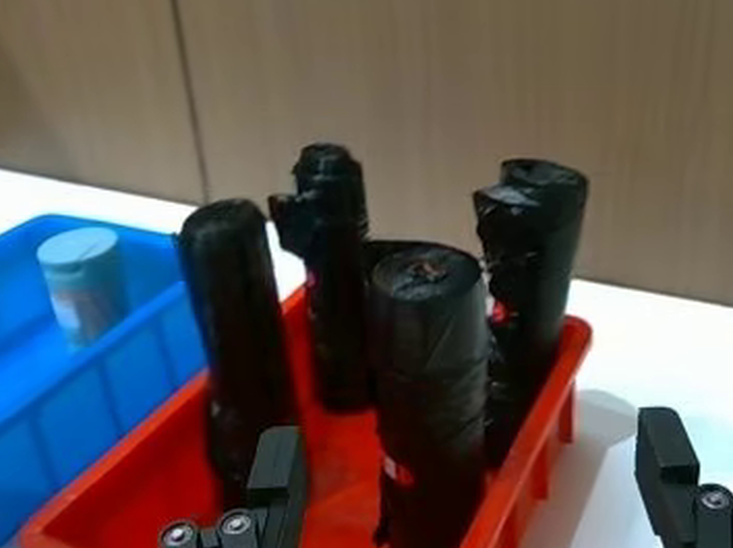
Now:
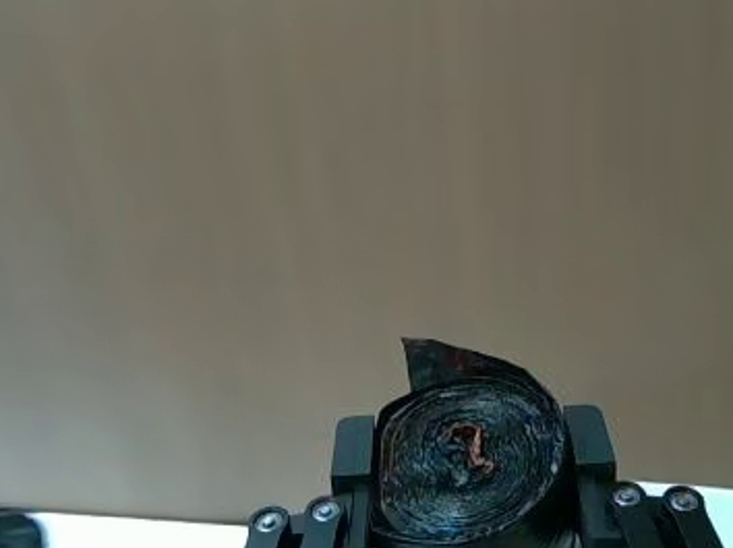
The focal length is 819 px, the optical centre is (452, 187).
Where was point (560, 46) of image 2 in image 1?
out of view
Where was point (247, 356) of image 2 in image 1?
[662, 123]
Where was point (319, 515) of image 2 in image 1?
on the gripper
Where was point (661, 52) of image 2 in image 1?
out of view
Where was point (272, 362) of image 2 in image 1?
[684, 131]
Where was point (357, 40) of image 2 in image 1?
out of view
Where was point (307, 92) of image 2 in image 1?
out of view
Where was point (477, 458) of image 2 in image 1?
moved
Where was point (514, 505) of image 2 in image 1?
moved
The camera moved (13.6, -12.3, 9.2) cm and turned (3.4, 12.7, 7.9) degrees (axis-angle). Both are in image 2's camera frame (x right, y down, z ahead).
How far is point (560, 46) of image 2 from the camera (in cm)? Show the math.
Same point in image 1: out of view, so can't triangulate
Depth by eye ≈ 38.9 cm
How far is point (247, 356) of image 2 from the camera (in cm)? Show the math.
Same point in image 1: (662, 123)
Lens distortion: small
Without the rotation = (662, 123) rotated by (-3.4, -12.7, -7.9) degrees = (469, 158)
Disparity in x = 469 - 247 = 222 px
Pixels from centre = 469 - 452 = 17 px
Depth = (focal length * move right - pixels from centre * move ahead) / disparity = (819 * 13.6 - 17 * 9.2) / 222 = (11138.4 - 156.4) / 222 = 10982 / 222 = 49.5 cm
